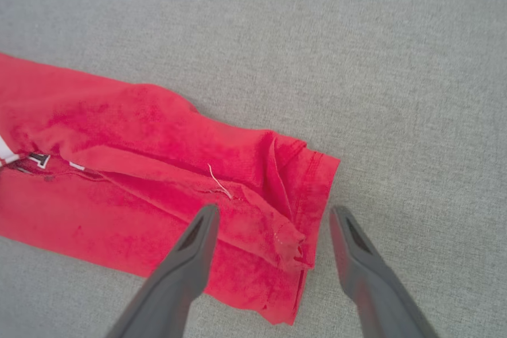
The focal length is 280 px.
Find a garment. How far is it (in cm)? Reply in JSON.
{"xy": [72, 159], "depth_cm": 22.0}
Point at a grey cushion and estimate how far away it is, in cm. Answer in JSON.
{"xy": [444, 70], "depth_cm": 21.9}
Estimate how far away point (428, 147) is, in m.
0.204
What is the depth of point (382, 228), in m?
0.194
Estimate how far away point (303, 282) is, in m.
0.185
